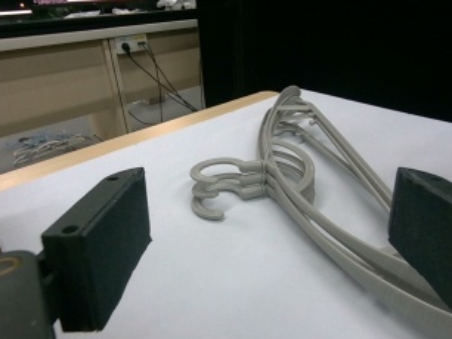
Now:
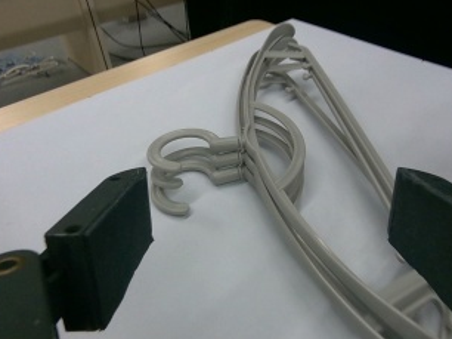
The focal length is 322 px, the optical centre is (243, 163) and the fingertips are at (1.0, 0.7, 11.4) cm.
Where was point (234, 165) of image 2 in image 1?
[258, 183]
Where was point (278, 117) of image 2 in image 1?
[292, 148]
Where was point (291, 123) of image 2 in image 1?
[303, 153]
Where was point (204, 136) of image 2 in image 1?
[233, 162]
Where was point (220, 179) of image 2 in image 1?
[247, 194]
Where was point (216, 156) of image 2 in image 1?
[243, 176]
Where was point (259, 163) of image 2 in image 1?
[279, 177]
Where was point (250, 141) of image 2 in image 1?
[270, 162]
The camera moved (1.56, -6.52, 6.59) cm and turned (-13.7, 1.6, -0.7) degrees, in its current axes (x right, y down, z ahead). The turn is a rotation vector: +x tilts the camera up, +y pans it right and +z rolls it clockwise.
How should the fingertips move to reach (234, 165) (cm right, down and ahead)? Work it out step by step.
Match in image 1: (258, 183)
Lens distortion: small
Without the rotation = (258, 183) rotated by (13.7, -1.6, 0.7) degrees = (249, 106)
Disparity in y = 106 − 165 = -59 px
Pixels from centre = 106 − 163 = -57 px
Depth = (focal length × move down − pixels from centre × move ahead) ÷ disparity = (322 × (-6.52) − (-57) × 6.59) ÷ (-59) = (-2099.44 − (-375.63)) ÷ (-59) = -1723.81 ÷ (-59) = 29.2 cm
Right of the camera = (x − centre x) × depth ÷ focal length = (234 − 243) × 29.2 ÷ 322 = -0.8 cm
Down from the camera = (y − centre y) × depth ÷ focal length = (165 − 163) × 29.2 ÷ 322 = 0.2 cm
Offset = (right, down, depth) − fingertips = (-0.8, 0.2, 29.2) − (1.0, 0.7, 11.4) = (-1.8, -0.5, 17.8) cm
Between the fingers? no
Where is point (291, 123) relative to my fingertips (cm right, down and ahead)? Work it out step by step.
Match in image 1: (303, 153)
Lens distortion: small
Without the rotation = (303, 153) rotated by (13.7, -1.6, 0.7) degrees = (296, 75)
Disparity in y = 75 − 123 = -48 px
Pixels from centre = 75 − 163 = -88 px
Depth = (focal length × move down − pixels from centre × move ahead) ÷ disparity = (322 × (-6.52) − (-88) × 6.59) ÷ (-48) = (-2099.44 − (-579.92)) ÷ (-48) = -1519.52 ÷ (-48) = 31.7 cm
Right of the camera = (x − centre x) × depth ÷ focal length = (291 − 243) × 31.7 ÷ 322 = 4.7 cm
Down from the camera = (y − centre y) × depth ÷ focal length = (123 − 163) × 31.7 ÷ 322 = -3.9 cm
Offset = (right, down, depth) − fingertips = (4.7, -3.9, 31.7) − (1.0, 0.7, 11.4) = (3.7, -4.6, 20.3) cm
Between the fingers? no
